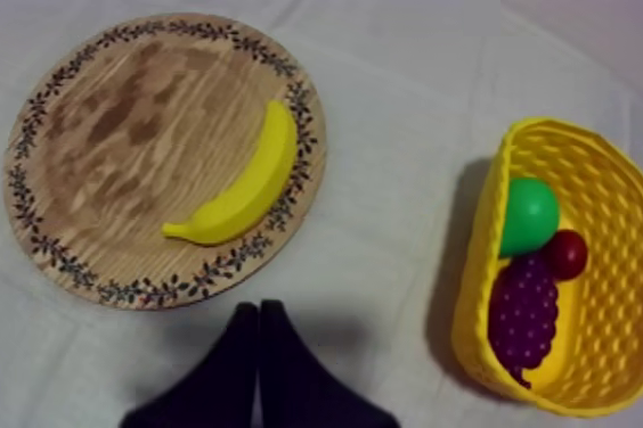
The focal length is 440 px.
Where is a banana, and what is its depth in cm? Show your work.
Position in the image: (247, 184)
Opposite edges: (194, 243), (296, 125)
Size in the image = √((296 - 194)² + (243 - 125)²) = 156 px
True size ≈ 12.5 cm
Distance = focal length × true size / size in the image = 440 × 12.5 / 156 = 35.3 cm
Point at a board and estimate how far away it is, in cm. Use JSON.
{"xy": [124, 147], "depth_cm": 38.4}
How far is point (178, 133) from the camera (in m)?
0.390
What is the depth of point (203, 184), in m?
0.373
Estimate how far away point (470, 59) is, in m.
0.439
